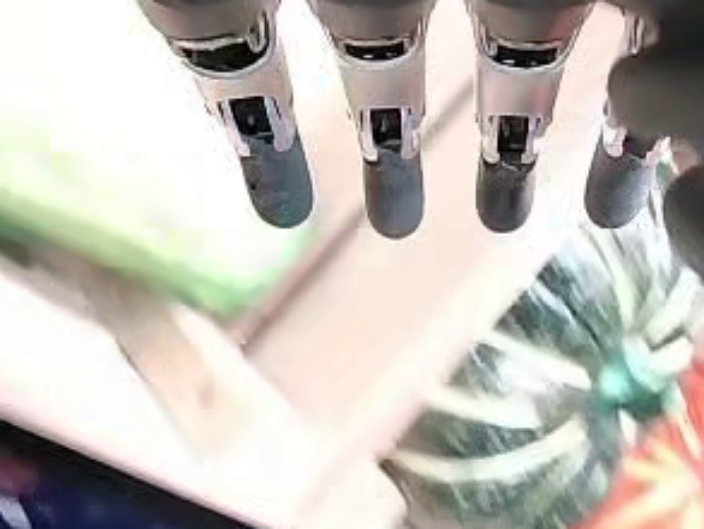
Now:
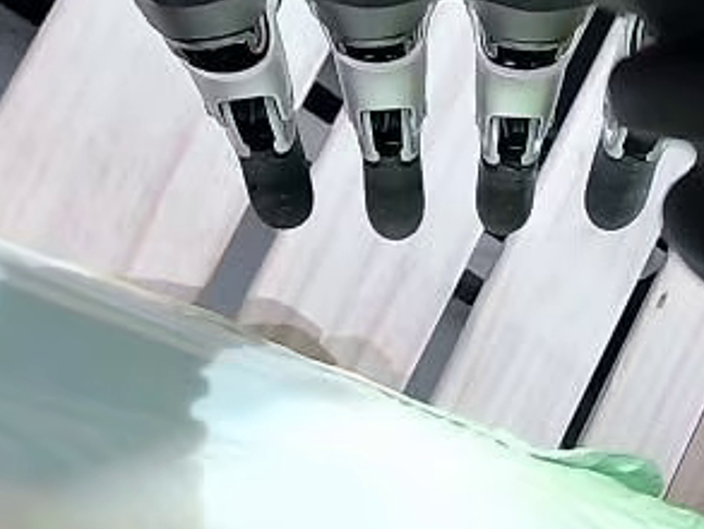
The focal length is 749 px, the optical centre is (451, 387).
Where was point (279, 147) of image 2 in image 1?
on the gripper
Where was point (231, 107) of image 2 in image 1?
on the gripper
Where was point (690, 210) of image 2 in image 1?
on the gripper
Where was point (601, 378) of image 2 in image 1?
hidden
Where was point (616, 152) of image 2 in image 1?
on the gripper
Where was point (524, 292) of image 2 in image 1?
out of view
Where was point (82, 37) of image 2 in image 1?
out of view
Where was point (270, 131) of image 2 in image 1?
on the gripper
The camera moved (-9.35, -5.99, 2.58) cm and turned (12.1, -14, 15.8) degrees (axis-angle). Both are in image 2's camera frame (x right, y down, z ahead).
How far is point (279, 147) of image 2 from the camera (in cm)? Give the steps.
Match in image 1: it moves with the camera, so can't triangulate
Depth ~ 14.7 cm
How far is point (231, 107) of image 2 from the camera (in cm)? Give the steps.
Match in image 1: it moves with the camera, so can't triangulate
Depth ~ 13.3 cm
